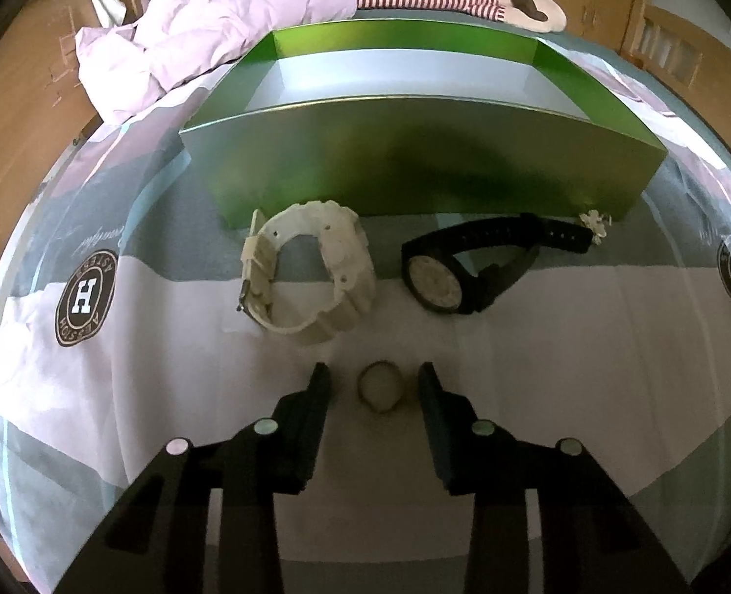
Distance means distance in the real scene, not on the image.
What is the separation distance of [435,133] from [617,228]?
15.5 centimetres

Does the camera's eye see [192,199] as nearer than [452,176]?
No

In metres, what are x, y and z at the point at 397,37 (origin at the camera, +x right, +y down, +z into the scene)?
(0.028, -0.250, 0.208)

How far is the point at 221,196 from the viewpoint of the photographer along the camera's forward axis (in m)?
0.137

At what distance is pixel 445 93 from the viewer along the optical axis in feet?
0.759

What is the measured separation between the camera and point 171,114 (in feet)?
0.855

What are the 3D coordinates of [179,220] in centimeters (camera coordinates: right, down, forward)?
(-12.3, -5.0, 16.6)

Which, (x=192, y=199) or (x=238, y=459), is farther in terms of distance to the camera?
(x=192, y=199)

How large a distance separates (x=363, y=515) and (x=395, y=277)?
10.5 centimetres

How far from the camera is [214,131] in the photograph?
0.103 meters

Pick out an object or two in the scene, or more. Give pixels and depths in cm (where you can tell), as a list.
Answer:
- green box (421, 156): 12.4 cm
- black watch (463, 274): 11.3 cm
- small pale ring (380, 386)
- white watch (309, 274): 14.4 cm

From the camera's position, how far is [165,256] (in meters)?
0.152

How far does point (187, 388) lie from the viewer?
0.387 feet

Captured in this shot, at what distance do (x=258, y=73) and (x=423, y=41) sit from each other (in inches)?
6.31

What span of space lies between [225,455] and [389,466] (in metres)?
0.064

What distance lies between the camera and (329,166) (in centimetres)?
12.8

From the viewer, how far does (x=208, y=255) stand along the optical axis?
152 mm

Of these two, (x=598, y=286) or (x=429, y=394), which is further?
(x=598, y=286)
